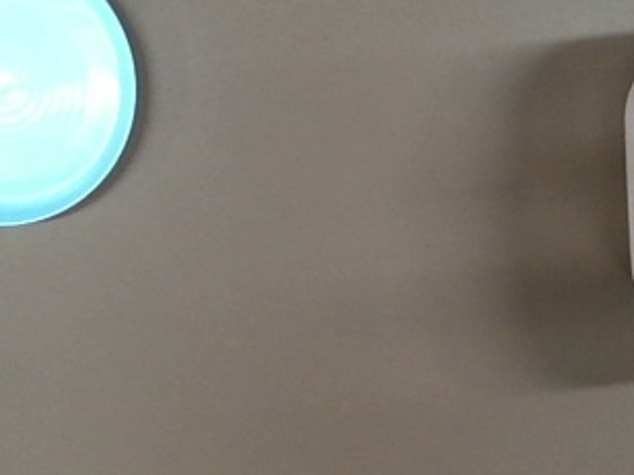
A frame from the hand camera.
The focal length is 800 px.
Is pixel [608, 239] less than 37 inches out from the lens? Reply YES or NO.
Answer:
YES.
Estimate the camera's range to pixel [525, 439]. A rough figure will do.
Answer:
Around 24 inches.
What's the depth of pixel [328, 25] in this frame? A rough figure will do.
Answer:
Around 22 inches.
Report the point-to-point distance between pixel [99, 233] and pixel [632, 268]. A rough figure will do.
Answer:
Around 15 inches.
